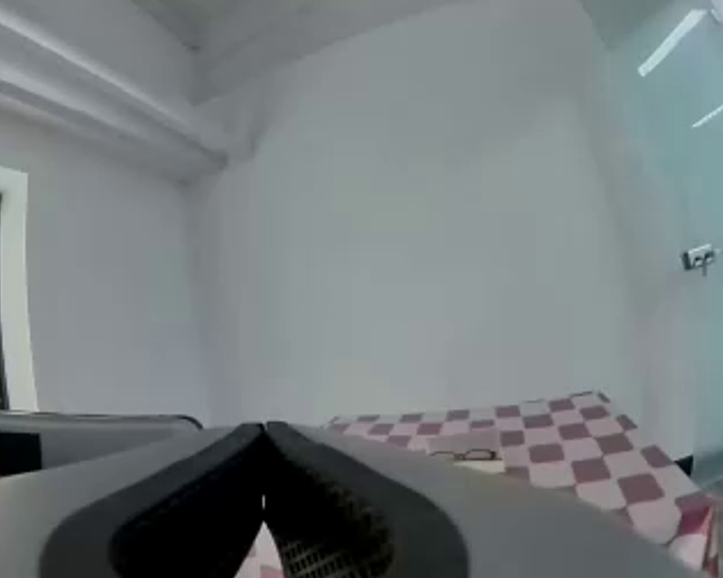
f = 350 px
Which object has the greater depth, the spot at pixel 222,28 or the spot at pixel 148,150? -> The spot at pixel 222,28.
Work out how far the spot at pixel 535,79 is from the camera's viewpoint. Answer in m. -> 1.50 meters.
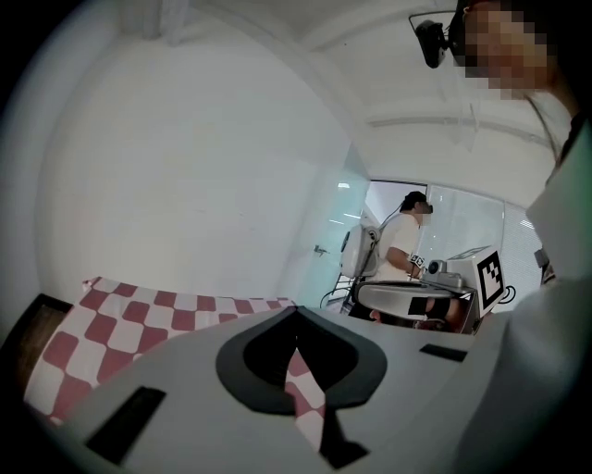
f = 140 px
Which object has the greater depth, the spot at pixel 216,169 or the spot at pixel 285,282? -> The spot at pixel 285,282.
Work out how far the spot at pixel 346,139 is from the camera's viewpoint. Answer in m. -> 1.50 meters.
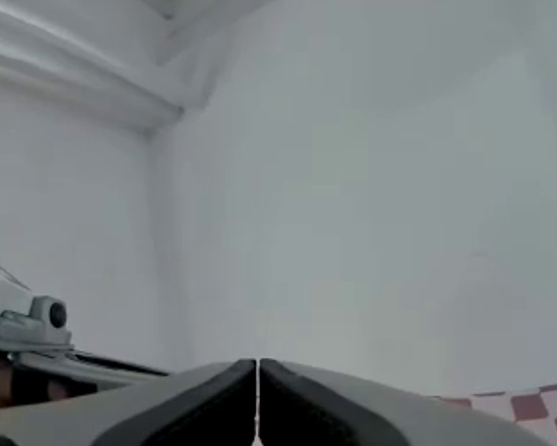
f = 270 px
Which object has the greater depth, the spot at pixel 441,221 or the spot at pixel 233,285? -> The spot at pixel 233,285.
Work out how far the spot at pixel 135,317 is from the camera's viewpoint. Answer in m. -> 1.40 meters.
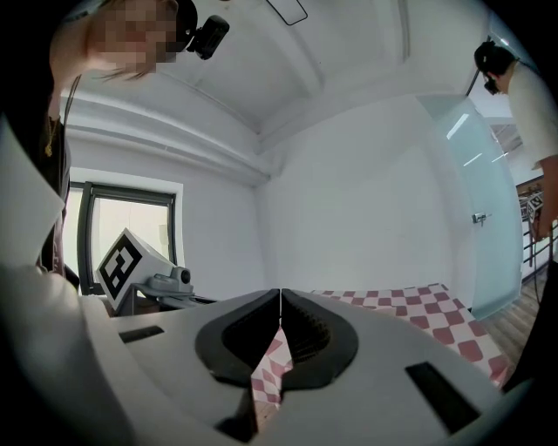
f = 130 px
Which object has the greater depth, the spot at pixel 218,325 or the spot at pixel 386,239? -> The spot at pixel 386,239.
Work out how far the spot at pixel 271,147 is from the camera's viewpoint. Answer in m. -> 1.89 meters.
